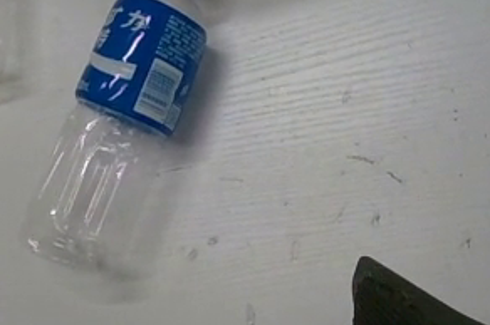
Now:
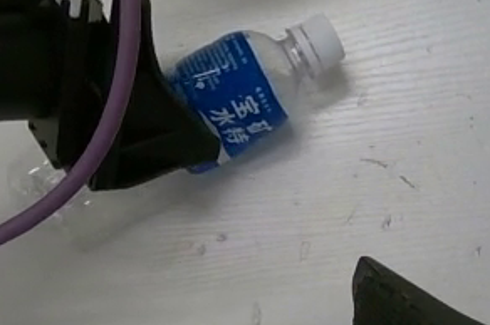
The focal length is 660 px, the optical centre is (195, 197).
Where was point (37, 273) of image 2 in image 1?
[31, 284]
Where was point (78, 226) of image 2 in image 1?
[69, 236]
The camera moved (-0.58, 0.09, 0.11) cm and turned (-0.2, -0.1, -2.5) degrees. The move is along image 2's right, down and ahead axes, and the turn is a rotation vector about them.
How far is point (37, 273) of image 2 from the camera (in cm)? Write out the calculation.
Same point in image 1: (31, 284)
Lens distortion: small
Without the rotation = (31, 284) rotated by (0.2, 0.1, 2.5) degrees = (29, 274)
Parallax in x = 29 - 37 = -8 px, too small to triangulate
Depth by eye ≈ 44.5 cm
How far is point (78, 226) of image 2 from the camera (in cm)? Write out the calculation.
Same point in image 1: (69, 236)
Lens distortion: small
Without the rotation = (69, 236) rotated by (0.2, 0.1, 2.5) degrees = (69, 228)
Parallax in x = 69 - 78 = -9 px, too small to triangulate
Depth by eye ≈ 44.0 cm
